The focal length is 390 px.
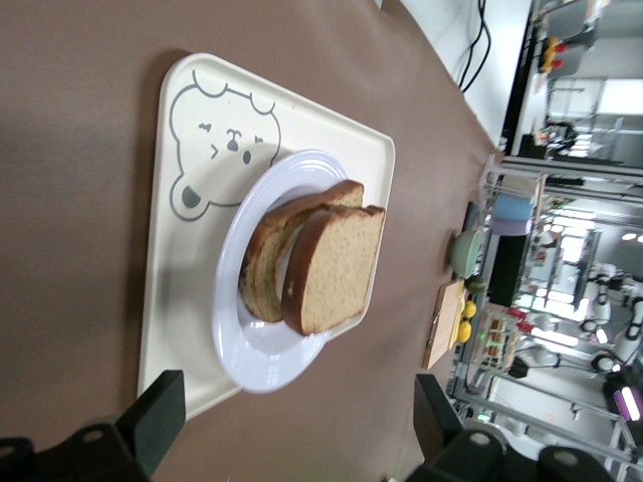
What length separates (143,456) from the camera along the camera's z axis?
0.12 meters

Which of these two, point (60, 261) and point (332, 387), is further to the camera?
point (332, 387)

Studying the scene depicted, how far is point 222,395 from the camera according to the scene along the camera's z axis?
349 mm

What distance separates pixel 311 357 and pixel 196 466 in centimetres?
14.5

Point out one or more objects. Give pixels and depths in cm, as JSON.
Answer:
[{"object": "plate", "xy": [255, 350], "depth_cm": 34.4}]

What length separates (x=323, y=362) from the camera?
0.52 metres

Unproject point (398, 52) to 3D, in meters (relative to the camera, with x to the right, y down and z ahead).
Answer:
(0.098, -0.256, 0.515)

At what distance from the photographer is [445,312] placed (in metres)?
1.11

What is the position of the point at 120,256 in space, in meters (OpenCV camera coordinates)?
(-0.127, 0.007, 0.240)

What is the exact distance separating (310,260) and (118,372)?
150 millimetres

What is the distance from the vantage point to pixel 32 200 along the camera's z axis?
0.634 feet

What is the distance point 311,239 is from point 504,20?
109.8cm

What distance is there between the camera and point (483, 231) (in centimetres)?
127.2

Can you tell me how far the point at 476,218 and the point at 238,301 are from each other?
40.42 inches

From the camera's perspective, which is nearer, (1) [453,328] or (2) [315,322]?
(2) [315,322]

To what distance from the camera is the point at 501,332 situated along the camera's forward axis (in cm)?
219.1

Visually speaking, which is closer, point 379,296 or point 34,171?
point 34,171

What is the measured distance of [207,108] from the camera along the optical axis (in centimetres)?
27.2
